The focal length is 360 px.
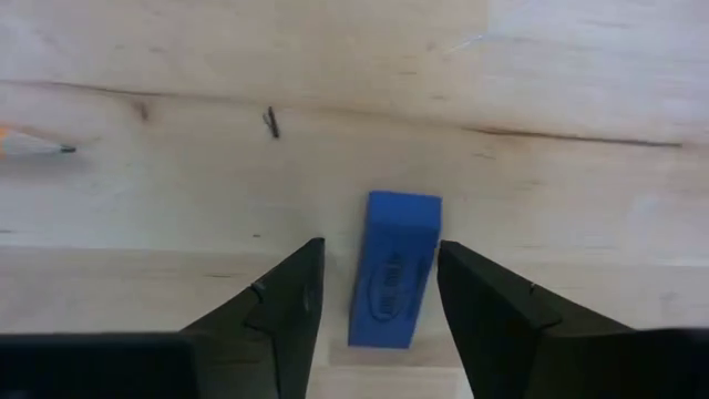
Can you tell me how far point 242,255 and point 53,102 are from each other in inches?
2.45

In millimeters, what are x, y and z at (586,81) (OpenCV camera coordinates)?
(62, -30, 94)

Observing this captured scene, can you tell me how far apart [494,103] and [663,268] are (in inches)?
3.31

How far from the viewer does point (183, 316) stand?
11.8 cm

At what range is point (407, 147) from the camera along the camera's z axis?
0.10 meters

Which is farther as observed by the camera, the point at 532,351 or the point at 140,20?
the point at 140,20

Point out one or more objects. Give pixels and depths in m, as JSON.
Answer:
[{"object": "small blue block", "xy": [394, 269], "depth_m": 0.107}, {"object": "wooden table", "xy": [554, 67], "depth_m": 0.093}]

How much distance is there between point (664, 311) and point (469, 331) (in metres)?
0.09

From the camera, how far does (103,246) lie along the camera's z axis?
0.351 ft

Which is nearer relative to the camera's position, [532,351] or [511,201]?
[532,351]

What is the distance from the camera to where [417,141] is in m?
0.10

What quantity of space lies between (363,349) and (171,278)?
0.223 feet

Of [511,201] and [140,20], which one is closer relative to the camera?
[140,20]

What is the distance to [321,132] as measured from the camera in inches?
3.80

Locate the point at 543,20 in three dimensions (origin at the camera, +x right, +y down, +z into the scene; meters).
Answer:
(0.047, -0.043, 0.088)

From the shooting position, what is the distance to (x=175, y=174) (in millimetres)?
99

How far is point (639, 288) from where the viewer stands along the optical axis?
121 millimetres

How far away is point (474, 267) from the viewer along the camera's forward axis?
0.09m
